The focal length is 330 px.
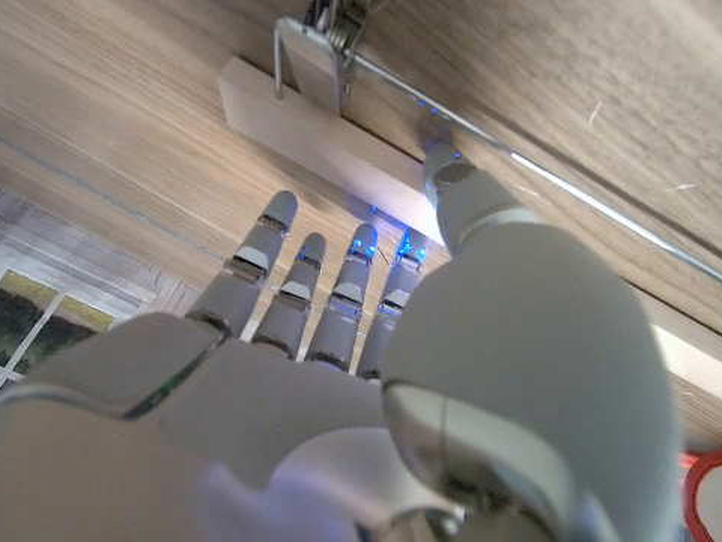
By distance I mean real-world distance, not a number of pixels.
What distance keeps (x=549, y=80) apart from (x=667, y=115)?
35 millimetres

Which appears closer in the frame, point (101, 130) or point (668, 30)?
point (668, 30)

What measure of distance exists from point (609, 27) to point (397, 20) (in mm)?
59

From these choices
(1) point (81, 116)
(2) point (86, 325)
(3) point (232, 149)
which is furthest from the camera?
(2) point (86, 325)

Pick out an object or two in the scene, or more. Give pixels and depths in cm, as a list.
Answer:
- metal clip (316, 54): 11.7 cm
- slat (309, 128): 14.7 cm

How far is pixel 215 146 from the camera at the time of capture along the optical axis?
7.99 inches

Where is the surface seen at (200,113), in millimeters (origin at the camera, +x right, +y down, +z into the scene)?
(-87, -79, 184)

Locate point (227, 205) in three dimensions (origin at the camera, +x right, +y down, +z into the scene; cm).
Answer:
(-10.4, -4.7, 26.1)

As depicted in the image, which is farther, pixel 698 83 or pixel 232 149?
pixel 232 149

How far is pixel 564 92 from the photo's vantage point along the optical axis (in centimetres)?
10.7

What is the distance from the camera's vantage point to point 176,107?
0.617ft

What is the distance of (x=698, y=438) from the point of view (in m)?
0.281

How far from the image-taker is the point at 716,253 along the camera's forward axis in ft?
0.438

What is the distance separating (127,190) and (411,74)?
31.1 cm

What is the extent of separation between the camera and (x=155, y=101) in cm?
19.1

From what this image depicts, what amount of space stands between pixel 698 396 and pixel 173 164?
393 mm

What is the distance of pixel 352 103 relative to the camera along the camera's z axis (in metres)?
0.142

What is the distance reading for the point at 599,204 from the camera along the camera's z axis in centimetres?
13.4
